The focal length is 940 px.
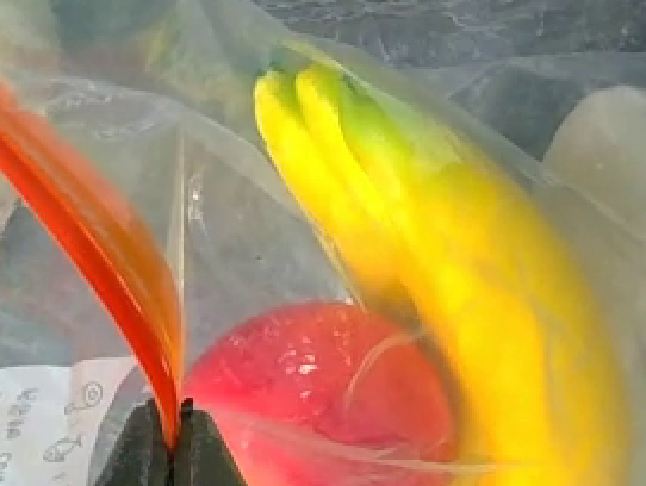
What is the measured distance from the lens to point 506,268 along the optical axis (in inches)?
9.63

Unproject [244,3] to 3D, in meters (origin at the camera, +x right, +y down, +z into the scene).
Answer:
(-0.034, -0.099, 0.392)

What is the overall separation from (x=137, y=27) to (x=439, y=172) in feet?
0.672

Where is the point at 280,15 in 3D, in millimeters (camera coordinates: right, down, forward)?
(-19, -92, 387)

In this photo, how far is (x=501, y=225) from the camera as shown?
0.809 ft

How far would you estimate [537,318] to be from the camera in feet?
0.801

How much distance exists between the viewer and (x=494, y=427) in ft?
0.807

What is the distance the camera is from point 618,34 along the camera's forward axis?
0.337 meters

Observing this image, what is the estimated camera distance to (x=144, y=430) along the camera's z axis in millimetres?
129

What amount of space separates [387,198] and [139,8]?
0.204 meters

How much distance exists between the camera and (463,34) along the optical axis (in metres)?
0.357

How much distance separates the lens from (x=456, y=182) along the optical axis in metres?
0.247

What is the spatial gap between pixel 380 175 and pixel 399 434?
0.071 metres

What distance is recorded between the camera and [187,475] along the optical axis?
11.0cm

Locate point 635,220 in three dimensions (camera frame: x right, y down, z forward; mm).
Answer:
(93, -6, 300)
